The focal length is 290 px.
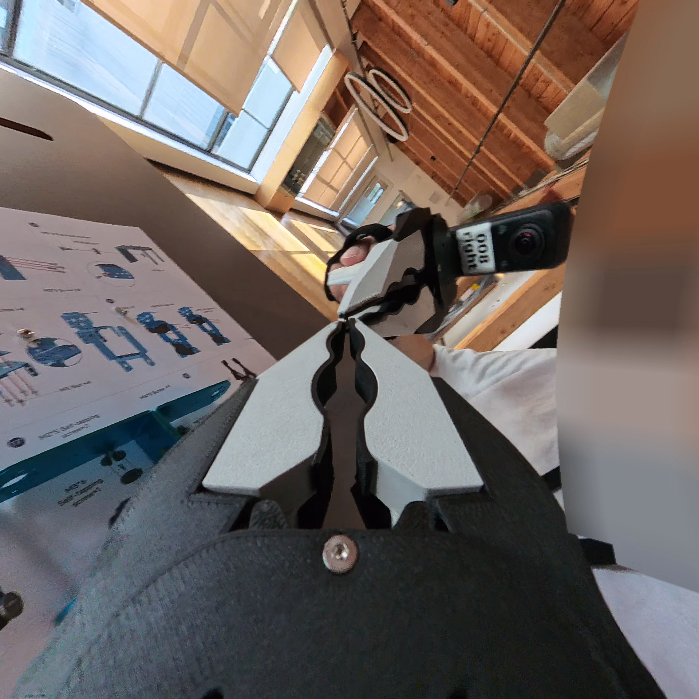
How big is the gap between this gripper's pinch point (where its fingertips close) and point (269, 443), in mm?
89

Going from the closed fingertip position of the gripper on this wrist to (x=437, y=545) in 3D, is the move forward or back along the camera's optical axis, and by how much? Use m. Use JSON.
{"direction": "back", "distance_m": 0.102}

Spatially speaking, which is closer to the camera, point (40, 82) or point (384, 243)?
point (384, 243)

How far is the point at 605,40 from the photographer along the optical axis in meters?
2.38

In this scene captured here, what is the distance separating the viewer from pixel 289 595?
0.149 ft

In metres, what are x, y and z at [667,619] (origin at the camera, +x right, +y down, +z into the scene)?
(0.197, 0.168, 0.182)

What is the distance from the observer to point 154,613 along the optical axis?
44 mm

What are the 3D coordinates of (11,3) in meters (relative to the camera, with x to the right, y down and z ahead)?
(-2.542, -2.599, 2.203)

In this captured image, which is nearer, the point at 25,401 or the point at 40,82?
the point at 25,401

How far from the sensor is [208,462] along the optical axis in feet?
0.23

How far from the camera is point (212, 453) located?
72mm

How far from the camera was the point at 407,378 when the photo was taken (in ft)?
0.31

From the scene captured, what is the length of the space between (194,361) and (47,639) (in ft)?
0.55

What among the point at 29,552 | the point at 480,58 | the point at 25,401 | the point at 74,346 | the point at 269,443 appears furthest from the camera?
the point at 480,58

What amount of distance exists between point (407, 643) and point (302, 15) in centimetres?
603.8

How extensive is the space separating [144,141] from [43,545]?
4690mm

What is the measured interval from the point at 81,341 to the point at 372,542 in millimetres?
227

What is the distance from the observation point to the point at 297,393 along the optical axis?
0.09m

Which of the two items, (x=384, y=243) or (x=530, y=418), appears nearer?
(x=384, y=243)

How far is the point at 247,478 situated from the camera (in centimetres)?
6.6

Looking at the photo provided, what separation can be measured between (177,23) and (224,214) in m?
1.83

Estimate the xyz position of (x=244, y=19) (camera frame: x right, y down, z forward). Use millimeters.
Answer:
(-1207, -3796, 3369)

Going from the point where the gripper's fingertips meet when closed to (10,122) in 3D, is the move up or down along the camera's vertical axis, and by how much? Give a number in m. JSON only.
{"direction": "up", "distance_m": 0.228}

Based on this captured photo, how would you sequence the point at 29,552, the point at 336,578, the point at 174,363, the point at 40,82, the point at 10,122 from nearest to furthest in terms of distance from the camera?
the point at 336,578 < the point at 29,552 < the point at 174,363 < the point at 10,122 < the point at 40,82

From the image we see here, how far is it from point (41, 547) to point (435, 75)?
6369mm

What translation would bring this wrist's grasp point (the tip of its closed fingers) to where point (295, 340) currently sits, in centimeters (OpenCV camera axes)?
(-6.7, 0.4, 21.8)

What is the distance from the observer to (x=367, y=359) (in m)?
0.10
